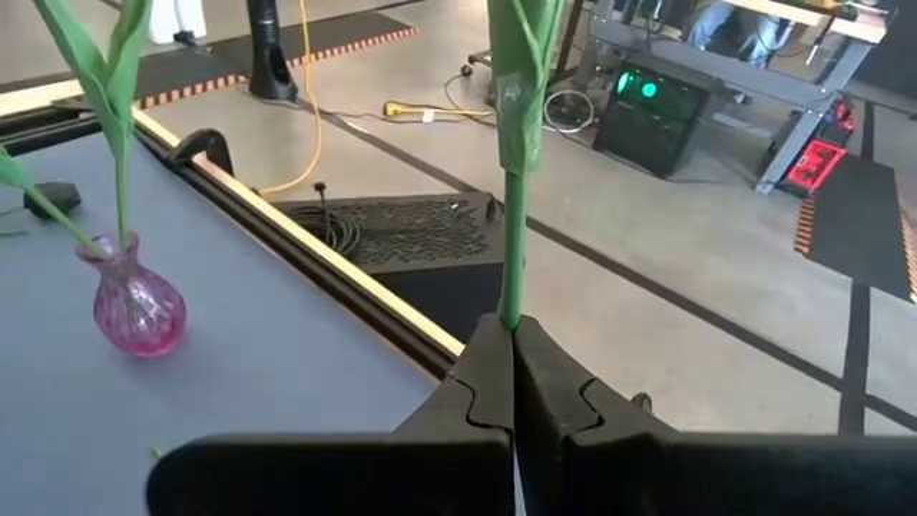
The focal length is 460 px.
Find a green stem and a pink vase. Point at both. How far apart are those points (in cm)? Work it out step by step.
Green stem: pixel (517, 181), depth ~ 10.0 cm
Pink vase: pixel (138, 308), depth ~ 35.3 cm
Difference in the image plane ~ 27.0 cm
Depth difference = 35.3 - 10.0 = 25.3 cm
Total distance = sqrt(difference in the image plane**2 + depth difference**2) = sqrt(27.0**2 + 25.3**2) = 37.0 cm
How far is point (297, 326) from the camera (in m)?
0.431
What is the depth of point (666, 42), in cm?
237.3
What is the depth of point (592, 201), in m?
2.237
